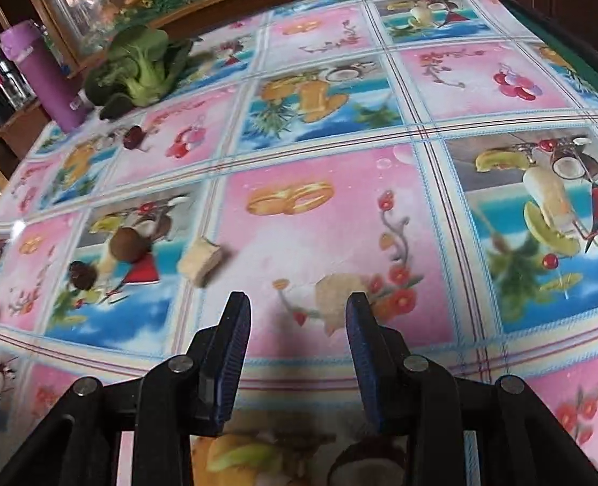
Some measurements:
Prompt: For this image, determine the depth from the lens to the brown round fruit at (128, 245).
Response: Roughly 19.0 cm

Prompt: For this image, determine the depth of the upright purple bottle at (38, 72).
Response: Roughly 34.2 cm

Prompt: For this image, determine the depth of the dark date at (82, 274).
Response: Roughly 19.5 cm

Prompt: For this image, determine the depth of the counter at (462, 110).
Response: Roughly 20.0 cm

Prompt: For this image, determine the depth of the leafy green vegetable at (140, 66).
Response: Roughly 32.0 cm

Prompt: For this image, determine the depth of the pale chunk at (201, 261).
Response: Roughly 17.0 cm

